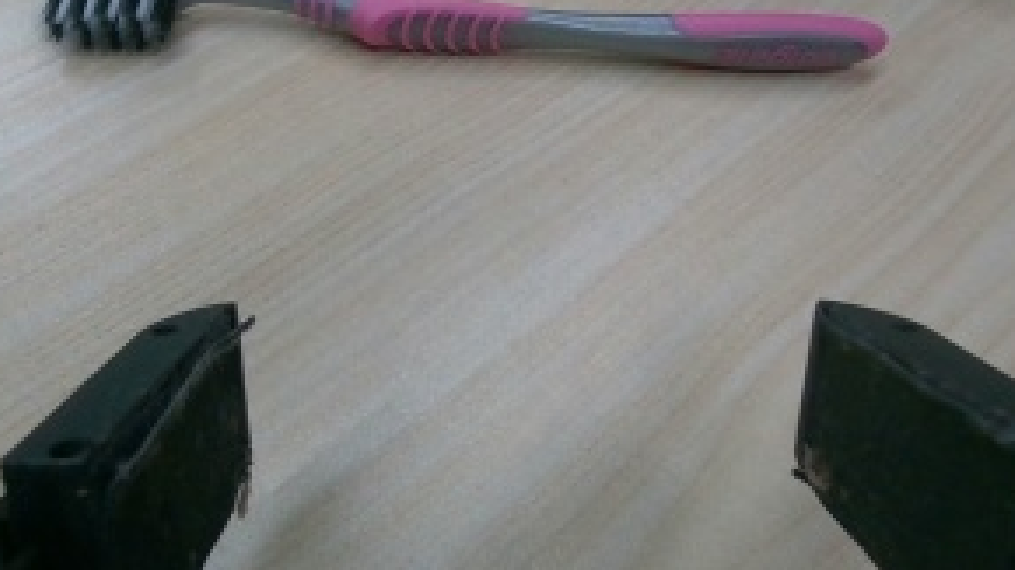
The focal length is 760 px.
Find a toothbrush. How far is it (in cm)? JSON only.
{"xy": [113, 5], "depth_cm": 16.1}
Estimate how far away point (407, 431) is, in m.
0.13
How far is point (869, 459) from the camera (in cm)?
8.3
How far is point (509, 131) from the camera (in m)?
0.16
